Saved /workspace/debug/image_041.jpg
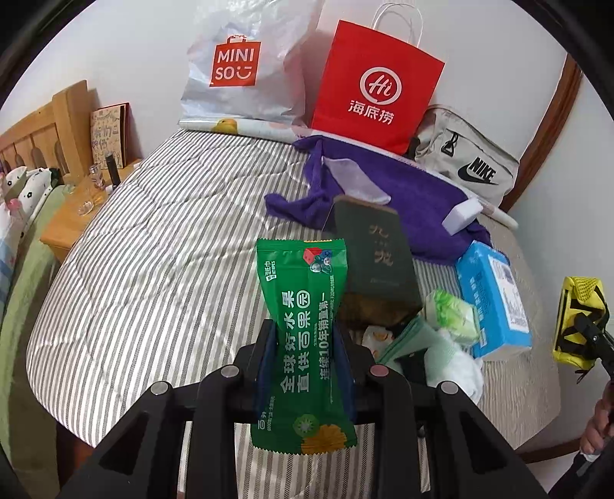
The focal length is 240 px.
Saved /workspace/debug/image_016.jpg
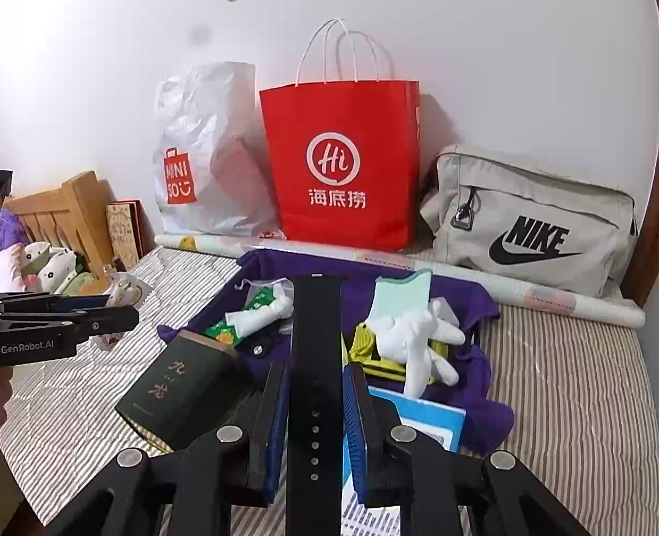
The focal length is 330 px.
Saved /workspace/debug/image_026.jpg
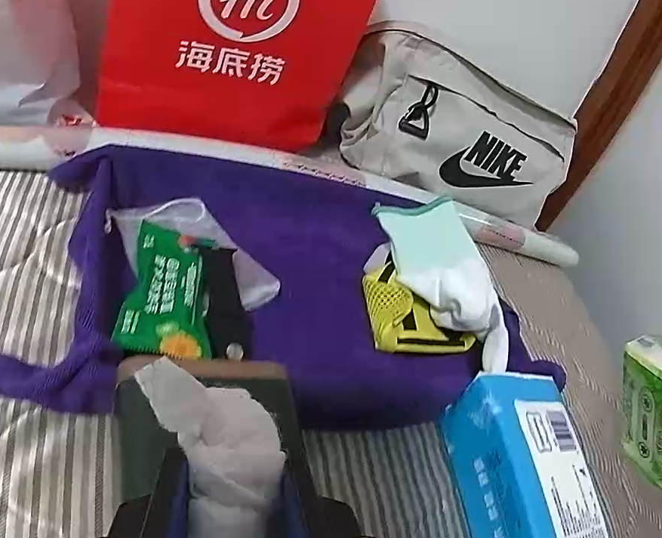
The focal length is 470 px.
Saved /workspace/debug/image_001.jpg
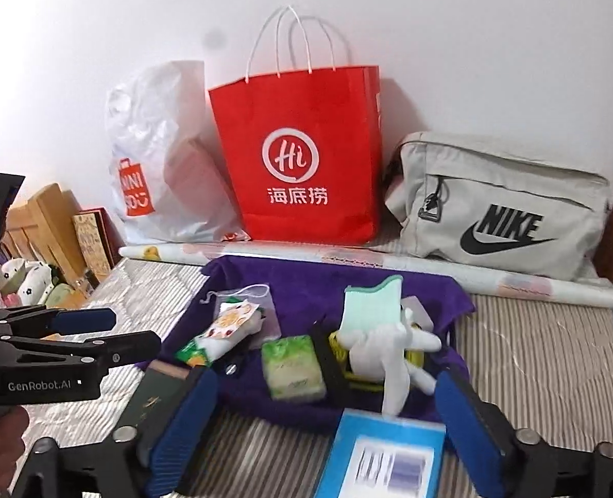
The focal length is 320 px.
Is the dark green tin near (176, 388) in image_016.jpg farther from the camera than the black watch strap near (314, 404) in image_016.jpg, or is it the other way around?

It's the dark green tin.

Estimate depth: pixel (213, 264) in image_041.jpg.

Somewhere near 22.9 centimetres.

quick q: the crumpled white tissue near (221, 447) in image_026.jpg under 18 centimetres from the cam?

yes

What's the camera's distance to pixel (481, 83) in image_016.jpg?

Its depth is about 43.7 centimetres.

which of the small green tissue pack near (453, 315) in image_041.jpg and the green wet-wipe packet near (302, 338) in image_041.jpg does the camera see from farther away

The small green tissue pack is further away.

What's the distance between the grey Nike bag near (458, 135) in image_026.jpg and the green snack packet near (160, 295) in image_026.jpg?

37.2 centimetres or so.

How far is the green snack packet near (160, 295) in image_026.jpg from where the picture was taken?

It's 26.3 centimetres away.

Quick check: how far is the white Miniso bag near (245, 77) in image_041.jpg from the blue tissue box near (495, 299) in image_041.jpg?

Straight line: 50.4 centimetres.

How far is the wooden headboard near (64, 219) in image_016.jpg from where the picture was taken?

Maybe 94.1 centimetres.

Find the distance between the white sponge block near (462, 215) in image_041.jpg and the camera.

Roughly 31.2 centimetres.

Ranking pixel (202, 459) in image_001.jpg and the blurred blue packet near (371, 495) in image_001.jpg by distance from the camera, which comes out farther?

Farther: pixel (202, 459) in image_001.jpg

